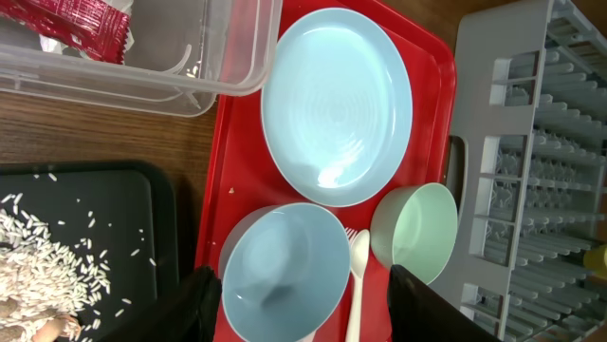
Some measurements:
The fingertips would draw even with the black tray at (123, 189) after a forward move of 11.8 centimetres.
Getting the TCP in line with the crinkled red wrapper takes 10.6 centimetres left and 7.2 centimetres up.
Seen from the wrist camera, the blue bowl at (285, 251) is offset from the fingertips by 1.7 centimetres left.
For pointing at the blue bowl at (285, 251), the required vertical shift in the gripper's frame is down.
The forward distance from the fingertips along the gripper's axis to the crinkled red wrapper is 9.2 centimetres.
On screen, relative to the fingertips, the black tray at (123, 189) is higher.
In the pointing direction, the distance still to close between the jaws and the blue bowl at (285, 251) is 15.7 centimetres.
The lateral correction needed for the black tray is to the left.
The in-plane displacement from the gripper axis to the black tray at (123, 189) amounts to 12.7 centimetres left and 3.4 centimetres down.
